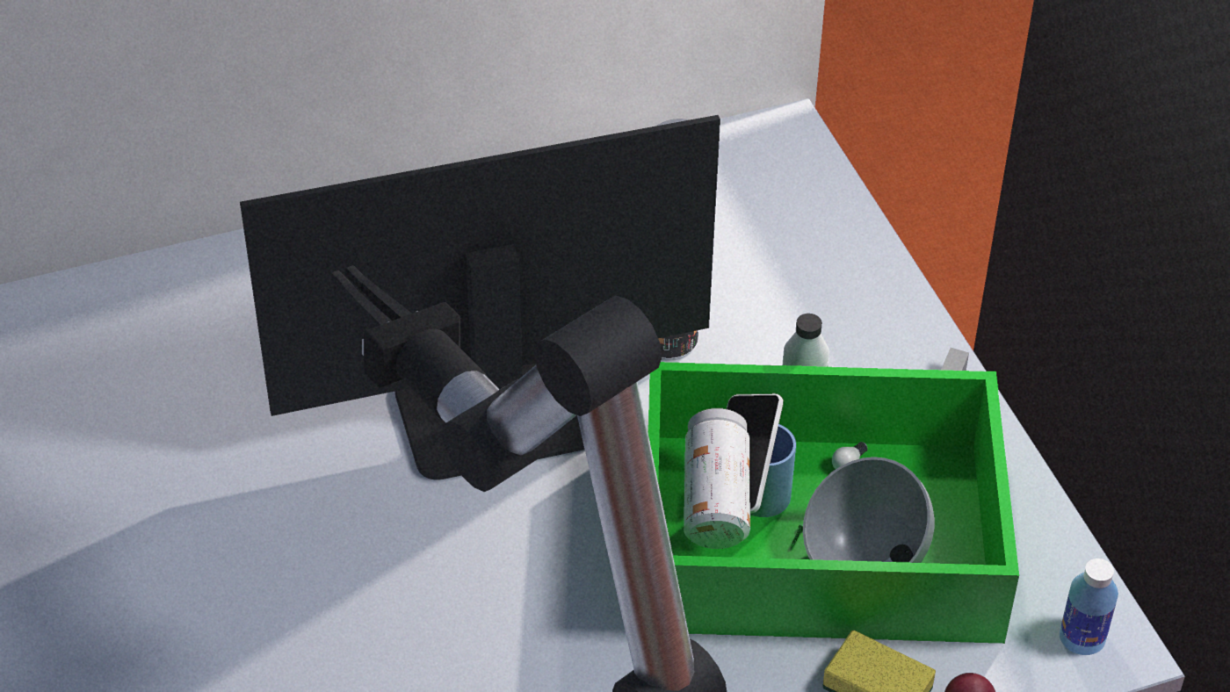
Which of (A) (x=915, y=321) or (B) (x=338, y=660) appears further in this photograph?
(A) (x=915, y=321)

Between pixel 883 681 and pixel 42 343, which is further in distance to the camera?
pixel 42 343

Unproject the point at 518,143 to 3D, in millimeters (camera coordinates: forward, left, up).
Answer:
(3068, 128, 269)

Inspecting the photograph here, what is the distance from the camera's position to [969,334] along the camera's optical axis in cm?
408.9

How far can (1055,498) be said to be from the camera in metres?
2.69

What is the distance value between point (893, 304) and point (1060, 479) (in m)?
0.76

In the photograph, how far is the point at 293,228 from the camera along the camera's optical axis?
247.4cm

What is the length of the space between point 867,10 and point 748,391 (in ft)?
7.24

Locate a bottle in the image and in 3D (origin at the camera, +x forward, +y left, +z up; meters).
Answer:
(1089,609), at (2.480, -0.510, -0.282)

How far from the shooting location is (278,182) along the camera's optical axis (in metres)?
2.97

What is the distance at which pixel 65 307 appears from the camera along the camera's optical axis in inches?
114.14

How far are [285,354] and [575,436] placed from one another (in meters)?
0.37

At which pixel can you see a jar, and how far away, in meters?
(717, 479), 2.510 meters

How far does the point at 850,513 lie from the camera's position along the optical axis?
8.630 ft

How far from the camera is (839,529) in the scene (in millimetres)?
2626

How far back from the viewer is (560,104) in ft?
10.00

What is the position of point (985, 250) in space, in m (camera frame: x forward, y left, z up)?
(4.239, -0.679, 0.175)

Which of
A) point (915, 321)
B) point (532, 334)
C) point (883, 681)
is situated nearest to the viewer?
point (883, 681)

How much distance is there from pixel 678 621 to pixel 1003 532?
1.457 ft
